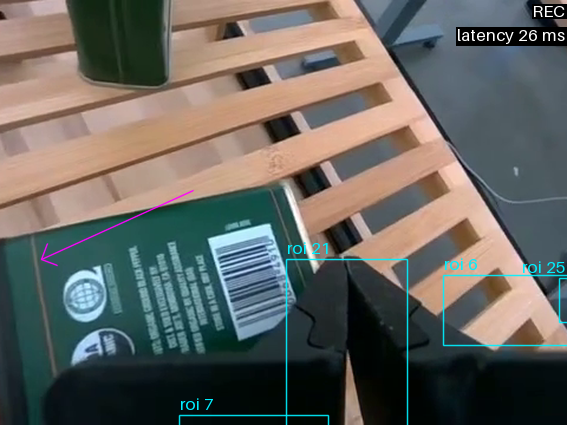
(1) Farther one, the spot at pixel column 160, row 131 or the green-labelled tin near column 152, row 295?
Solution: The spot at pixel column 160, row 131, I'd say.
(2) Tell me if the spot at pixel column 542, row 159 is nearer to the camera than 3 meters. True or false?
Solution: true
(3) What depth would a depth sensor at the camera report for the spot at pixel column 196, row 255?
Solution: Somewhere near 0.096 meters.
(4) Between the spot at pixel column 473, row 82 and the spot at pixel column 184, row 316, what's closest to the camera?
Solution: It looks like the spot at pixel column 184, row 316 is nearer.
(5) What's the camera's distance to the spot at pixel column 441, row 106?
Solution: 1.596 meters, roughly.
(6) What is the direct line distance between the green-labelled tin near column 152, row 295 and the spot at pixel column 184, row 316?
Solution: Somewhere around 0.009 meters.
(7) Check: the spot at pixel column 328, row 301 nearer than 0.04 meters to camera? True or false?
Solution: false
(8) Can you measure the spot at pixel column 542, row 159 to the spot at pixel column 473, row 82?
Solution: I get 0.482 meters.
